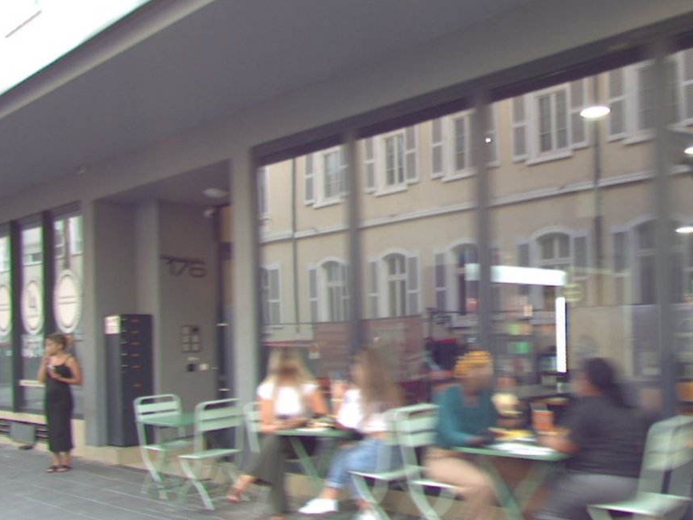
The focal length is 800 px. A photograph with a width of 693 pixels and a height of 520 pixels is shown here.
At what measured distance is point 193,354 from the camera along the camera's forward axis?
10.4m

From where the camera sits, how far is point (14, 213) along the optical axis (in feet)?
40.0

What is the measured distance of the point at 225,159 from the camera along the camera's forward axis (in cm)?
802

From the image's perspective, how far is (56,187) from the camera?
1108cm

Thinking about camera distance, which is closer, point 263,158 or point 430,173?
point 263,158

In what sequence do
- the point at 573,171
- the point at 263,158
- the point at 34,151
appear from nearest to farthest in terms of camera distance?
the point at 263,158, the point at 34,151, the point at 573,171

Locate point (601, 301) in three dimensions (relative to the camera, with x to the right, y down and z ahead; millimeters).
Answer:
(3924, 601, 11893)

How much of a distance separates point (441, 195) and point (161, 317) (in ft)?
12.2

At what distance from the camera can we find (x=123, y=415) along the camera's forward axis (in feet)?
32.4

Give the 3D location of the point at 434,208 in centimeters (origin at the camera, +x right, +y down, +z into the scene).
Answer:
(113, -62, 1002)

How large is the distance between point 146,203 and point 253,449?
15.6ft

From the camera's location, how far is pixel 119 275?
34.2 ft

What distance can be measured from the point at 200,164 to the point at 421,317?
3.11 m

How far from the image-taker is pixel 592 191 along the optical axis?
35.5ft

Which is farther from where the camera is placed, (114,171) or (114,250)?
(114,250)

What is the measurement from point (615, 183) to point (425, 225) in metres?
9.45

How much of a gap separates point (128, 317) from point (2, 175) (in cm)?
262

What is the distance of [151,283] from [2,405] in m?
4.40

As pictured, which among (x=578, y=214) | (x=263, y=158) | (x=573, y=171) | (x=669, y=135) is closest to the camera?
(x=669, y=135)

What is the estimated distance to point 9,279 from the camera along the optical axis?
40.1 ft

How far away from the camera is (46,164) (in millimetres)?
10291

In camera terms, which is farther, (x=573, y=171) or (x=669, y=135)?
(x=573, y=171)

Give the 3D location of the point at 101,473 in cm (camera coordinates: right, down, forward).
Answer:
(-271, 234, 938)
